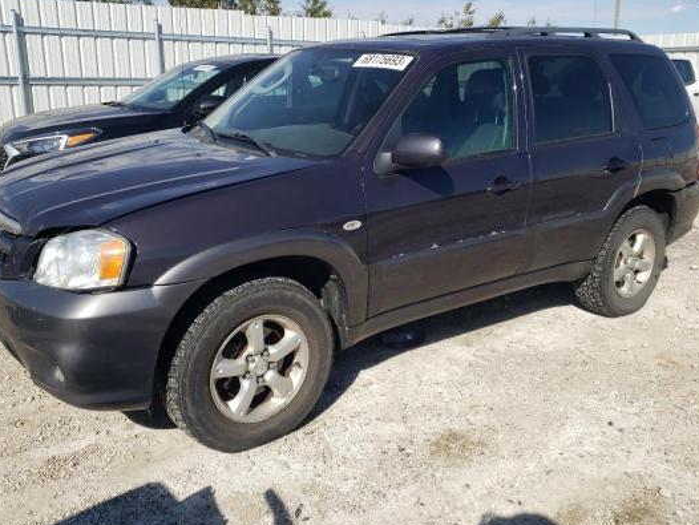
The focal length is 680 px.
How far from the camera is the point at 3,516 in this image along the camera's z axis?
2.74 m

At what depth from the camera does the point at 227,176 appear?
10.0 feet

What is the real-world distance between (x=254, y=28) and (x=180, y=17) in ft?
5.91

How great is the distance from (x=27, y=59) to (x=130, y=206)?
12.4m

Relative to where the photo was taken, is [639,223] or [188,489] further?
[639,223]

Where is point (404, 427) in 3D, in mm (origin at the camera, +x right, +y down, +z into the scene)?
(275, 820, 3411)

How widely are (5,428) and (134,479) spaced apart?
825 mm

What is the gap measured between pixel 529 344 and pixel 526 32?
78.2 inches

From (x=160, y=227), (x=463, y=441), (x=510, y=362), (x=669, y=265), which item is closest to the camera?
(x=160, y=227)

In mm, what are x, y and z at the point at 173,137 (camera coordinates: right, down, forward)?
(-1048, -744, 4038)

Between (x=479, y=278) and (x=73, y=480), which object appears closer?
(x=73, y=480)

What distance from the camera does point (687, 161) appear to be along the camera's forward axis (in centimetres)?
484

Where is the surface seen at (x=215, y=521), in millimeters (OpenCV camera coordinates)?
(-530, 1028, 2735)

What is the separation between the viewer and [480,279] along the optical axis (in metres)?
3.86

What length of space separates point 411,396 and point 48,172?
2205 mm

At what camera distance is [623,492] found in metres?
2.93

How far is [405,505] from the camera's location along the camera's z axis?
2828 millimetres

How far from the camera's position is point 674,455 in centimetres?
319

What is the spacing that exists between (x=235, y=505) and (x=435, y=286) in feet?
4.97

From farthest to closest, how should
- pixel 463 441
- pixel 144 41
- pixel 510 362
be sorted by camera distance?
pixel 144 41 > pixel 510 362 > pixel 463 441

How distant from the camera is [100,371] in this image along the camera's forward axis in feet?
8.91

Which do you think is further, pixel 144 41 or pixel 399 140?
pixel 144 41

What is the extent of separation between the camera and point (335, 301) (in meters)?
3.33
